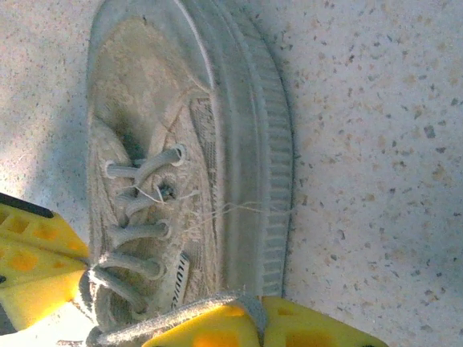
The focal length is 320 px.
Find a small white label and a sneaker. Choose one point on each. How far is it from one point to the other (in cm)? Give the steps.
Small white label: at (180, 269), depth ≈ 11.6 cm
Sneaker: at (189, 157), depth ≈ 11.9 cm
Gap across the image ≈ 4.2 cm
Depth gap = 11.9 − 11.6 = 0.3 cm
Total distance = √(gap across the image² + depth gap²) = √(4.2² + 0.3²) = 4.2 cm
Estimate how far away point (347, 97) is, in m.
0.13
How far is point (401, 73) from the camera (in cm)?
12.1
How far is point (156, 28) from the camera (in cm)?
12.3
